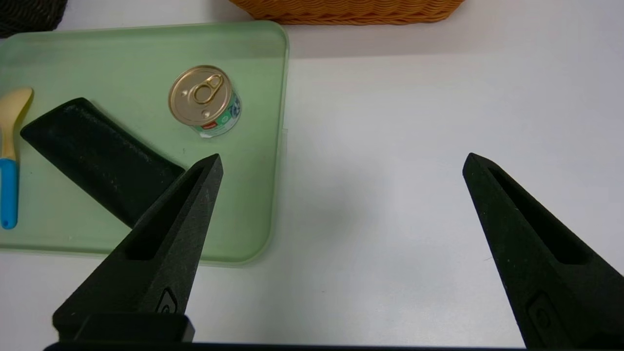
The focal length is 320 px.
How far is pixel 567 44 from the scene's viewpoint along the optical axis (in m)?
0.317

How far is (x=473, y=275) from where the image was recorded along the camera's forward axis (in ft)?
0.883

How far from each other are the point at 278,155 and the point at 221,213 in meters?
0.081

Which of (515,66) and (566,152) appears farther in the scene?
(515,66)

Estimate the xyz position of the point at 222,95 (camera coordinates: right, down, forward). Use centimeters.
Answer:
(-9.1, -8.0, 30.9)

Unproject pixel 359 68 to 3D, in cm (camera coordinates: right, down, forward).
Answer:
(4.8, -11.7, 33.9)

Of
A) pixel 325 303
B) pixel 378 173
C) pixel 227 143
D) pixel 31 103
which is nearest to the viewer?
pixel 325 303

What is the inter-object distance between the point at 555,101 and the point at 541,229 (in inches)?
11.43

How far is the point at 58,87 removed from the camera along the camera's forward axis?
0.383 metres

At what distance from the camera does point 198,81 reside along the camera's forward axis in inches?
12.48

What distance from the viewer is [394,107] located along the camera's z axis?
0.322 metres

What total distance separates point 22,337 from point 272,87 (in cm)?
34.9

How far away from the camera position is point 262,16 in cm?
34.7

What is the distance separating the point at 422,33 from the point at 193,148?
276 mm

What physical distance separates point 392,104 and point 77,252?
0.357m

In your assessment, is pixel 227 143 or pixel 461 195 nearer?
pixel 461 195

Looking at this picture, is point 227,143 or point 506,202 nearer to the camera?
point 506,202

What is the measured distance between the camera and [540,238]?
0.279 ft

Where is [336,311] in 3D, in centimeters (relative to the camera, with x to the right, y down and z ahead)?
(1.9, 11.7, 27.6)

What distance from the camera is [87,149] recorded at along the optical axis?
1.011 ft

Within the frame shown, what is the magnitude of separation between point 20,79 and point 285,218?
0.388 m

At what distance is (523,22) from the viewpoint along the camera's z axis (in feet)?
1.083

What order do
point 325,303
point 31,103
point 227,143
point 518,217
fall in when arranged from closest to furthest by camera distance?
point 518,217
point 325,303
point 227,143
point 31,103
